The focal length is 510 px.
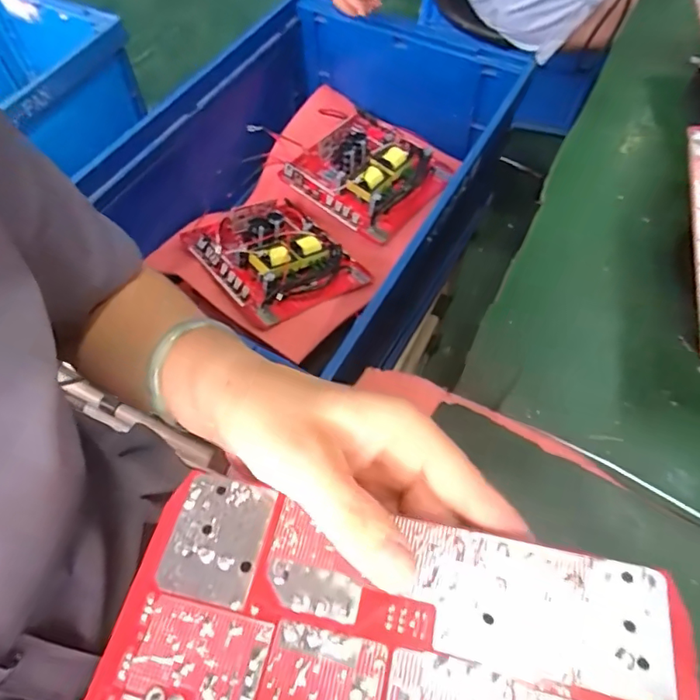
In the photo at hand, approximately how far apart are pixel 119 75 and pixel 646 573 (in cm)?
115.1

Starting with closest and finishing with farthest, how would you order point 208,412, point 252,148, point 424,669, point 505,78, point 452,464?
1. point 424,669
2. point 452,464
3. point 208,412
4. point 505,78
5. point 252,148

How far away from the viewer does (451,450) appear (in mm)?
194

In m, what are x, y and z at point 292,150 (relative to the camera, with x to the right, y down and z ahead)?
(-0.083, -0.291, 0.748)

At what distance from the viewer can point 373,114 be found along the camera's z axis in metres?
0.803

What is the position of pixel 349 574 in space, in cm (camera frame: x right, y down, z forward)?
(0.0, 8.1, 18.3)

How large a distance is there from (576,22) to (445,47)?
36.5 cm

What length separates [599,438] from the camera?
262mm

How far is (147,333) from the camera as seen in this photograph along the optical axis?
1.051 ft

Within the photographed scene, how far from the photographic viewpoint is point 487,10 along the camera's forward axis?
3.047ft

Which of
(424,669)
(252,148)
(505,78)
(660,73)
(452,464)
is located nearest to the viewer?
(424,669)

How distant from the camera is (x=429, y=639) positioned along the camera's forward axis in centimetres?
17.1

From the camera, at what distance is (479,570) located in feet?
0.595

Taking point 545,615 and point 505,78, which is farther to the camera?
point 505,78

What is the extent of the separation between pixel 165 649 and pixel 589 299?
0.939 ft

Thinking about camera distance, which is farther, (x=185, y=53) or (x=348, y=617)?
(x=185, y=53)

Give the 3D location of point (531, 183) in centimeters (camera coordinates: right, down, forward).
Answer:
(48.0, -44.1, 135.3)

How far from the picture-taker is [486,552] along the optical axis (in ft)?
0.604

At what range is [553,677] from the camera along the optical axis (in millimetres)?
163

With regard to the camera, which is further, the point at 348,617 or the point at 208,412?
the point at 208,412

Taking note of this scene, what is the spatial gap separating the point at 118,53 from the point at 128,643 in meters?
1.073

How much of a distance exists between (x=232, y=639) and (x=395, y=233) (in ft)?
1.961

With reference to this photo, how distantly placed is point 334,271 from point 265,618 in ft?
1.681
